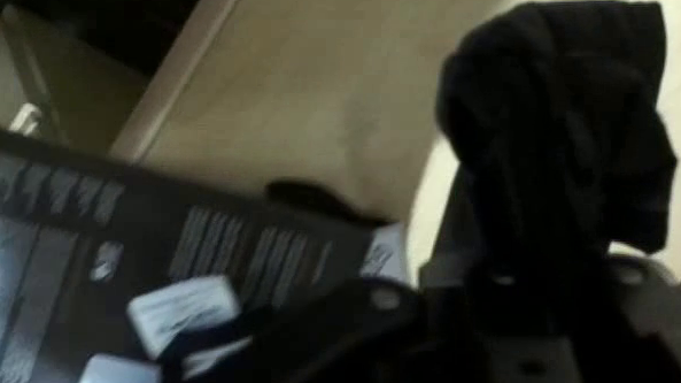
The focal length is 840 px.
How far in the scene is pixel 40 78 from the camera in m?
0.790

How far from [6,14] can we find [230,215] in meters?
0.768

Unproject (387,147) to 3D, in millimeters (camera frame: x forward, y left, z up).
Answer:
(374, -21, 20)

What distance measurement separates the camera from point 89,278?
0.330 m

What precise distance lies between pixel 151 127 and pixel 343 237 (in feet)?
0.301

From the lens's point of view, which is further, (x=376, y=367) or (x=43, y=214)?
(x=43, y=214)

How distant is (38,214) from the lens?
0.318 m

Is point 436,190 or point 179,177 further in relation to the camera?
point 436,190

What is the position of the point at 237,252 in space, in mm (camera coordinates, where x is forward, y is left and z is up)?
(343, 42, -24)

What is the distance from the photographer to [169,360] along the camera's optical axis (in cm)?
31.0

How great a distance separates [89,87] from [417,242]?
0.569m

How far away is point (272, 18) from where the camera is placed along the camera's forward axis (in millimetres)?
321

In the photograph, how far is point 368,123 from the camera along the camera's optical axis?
363 mm

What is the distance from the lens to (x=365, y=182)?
37.8 cm

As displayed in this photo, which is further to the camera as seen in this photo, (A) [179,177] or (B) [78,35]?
(B) [78,35]

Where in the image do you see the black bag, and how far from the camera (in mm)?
[564, 116], 136 mm

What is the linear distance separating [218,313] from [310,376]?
0.214 meters

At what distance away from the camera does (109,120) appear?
79.2cm
